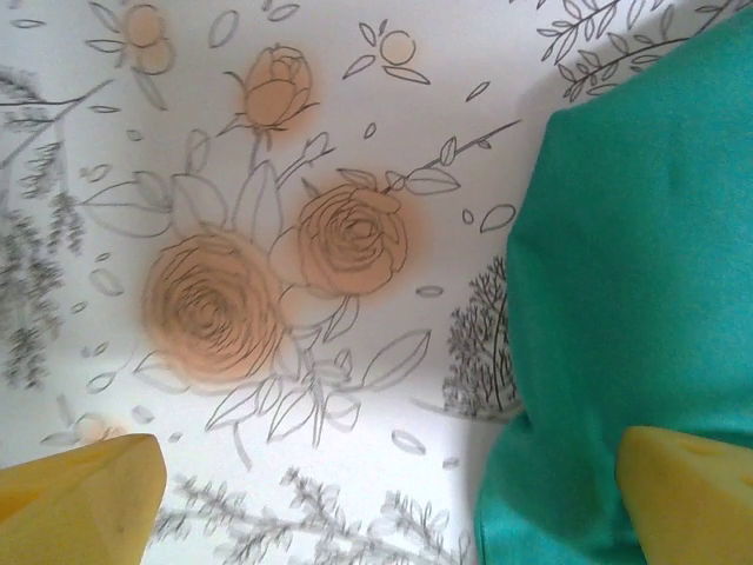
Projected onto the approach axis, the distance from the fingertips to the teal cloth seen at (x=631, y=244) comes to 1.9 cm.
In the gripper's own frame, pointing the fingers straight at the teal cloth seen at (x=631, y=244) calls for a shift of 5.0 cm right and 3.8 cm up.
